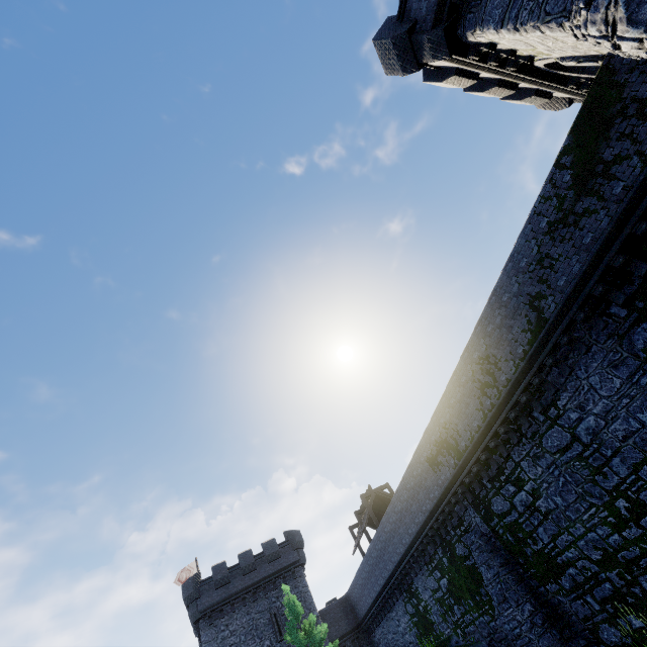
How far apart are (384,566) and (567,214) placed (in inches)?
1060

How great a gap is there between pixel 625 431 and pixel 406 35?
14980mm

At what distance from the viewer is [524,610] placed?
13828 millimetres

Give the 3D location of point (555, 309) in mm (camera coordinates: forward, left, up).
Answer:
(11312, -8113, 477)

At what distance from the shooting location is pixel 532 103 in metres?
15.6

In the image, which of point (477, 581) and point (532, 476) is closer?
point (532, 476)

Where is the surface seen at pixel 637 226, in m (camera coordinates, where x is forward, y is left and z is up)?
(9.17, -8.90, 2.74)

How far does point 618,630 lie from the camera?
456 inches

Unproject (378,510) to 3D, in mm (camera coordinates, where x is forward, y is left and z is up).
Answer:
(30578, -5208, -17630)

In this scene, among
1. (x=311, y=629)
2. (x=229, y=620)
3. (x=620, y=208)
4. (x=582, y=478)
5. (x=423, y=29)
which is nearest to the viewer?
(x=620, y=208)

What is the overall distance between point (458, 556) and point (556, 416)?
11447mm

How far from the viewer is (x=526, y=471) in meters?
13.8

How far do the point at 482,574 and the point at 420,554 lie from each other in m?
6.51

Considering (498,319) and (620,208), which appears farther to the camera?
(498,319)

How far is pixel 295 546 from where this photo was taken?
33.5 m

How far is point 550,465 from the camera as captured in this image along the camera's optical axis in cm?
1284

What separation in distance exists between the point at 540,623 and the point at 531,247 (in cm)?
1530

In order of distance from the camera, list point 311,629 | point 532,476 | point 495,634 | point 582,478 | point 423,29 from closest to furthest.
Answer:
point 423,29 < point 582,478 < point 532,476 < point 495,634 < point 311,629

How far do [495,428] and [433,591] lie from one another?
47.1 feet

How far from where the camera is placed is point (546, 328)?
11.6 meters

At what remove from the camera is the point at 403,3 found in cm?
1112

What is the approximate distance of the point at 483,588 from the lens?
17.0 meters

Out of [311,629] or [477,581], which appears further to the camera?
[311,629]
